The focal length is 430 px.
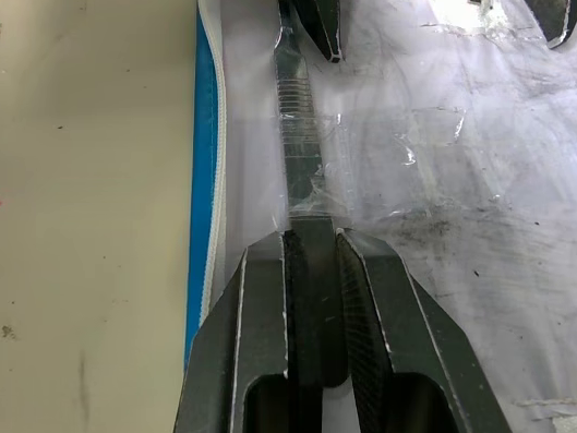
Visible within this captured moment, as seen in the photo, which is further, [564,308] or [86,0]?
[86,0]

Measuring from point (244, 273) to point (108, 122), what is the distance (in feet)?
0.205

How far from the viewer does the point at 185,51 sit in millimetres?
120

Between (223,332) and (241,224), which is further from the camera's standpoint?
(241,224)

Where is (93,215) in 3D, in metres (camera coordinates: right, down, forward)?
(-0.047, 0.000, 0.101)

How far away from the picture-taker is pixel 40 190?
0.103 m

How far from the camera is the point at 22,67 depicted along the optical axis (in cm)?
11.8

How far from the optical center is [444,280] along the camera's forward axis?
100mm

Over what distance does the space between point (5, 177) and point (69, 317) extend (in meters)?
0.041

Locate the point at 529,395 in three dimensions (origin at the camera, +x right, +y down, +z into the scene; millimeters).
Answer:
(50, 37, 90)

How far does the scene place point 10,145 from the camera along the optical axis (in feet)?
0.353

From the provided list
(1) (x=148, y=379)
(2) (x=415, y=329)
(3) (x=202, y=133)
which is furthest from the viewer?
(3) (x=202, y=133)

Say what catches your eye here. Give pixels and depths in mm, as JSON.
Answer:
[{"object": "flat ridged steel instrument", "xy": [296, 121], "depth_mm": 113}]

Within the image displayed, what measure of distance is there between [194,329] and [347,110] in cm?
6.9

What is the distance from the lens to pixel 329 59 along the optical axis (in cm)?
12.2

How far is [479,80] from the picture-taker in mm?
122

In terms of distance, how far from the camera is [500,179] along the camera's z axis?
0.360ft

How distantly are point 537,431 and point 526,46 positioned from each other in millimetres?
104
